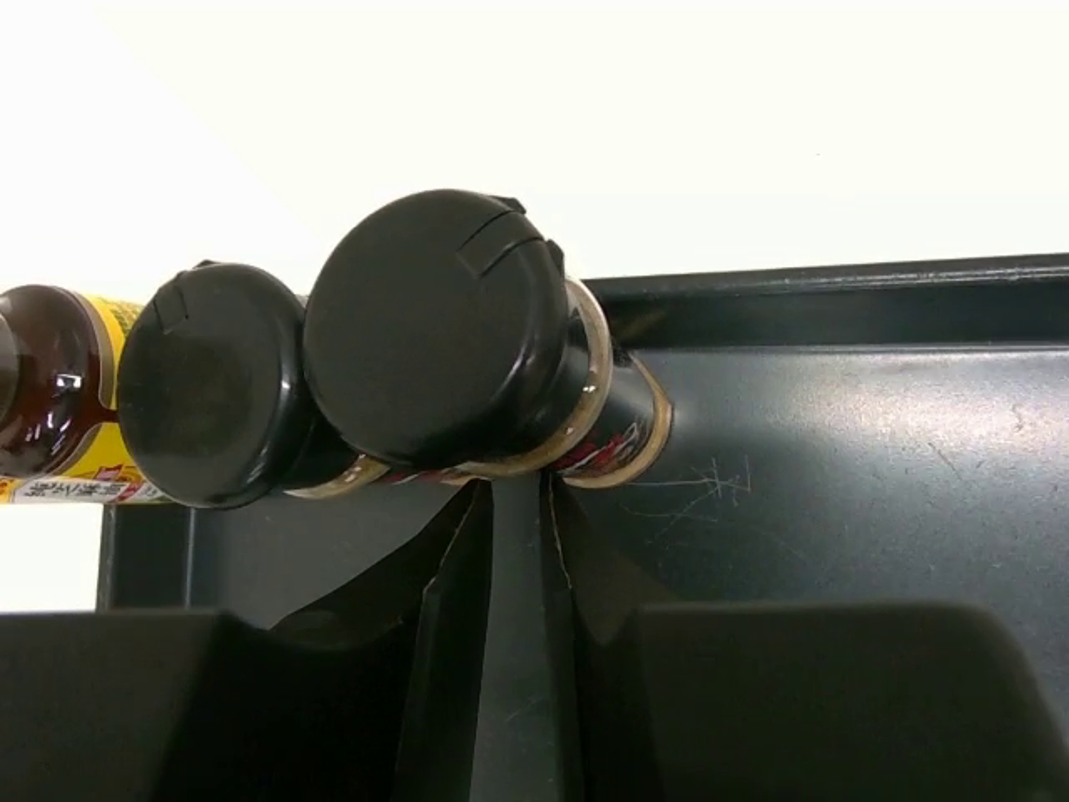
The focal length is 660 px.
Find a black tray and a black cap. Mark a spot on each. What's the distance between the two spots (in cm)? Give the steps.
Black tray: pixel (866, 450), depth ≈ 16.7 cm
Black cap: pixel (440, 346), depth ≈ 8.9 cm
Gap across the image ≈ 9.9 cm
Depth gap = 16.7 - 8.9 = 7.8 cm
Straight-line distance = sqrt(gap across the image^2 + depth gap^2) = sqrt(9.9^2 + 7.8^2) = 12.6 cm
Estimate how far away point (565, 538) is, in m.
0.103
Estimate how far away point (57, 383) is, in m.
0.114
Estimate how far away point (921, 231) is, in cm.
16.7
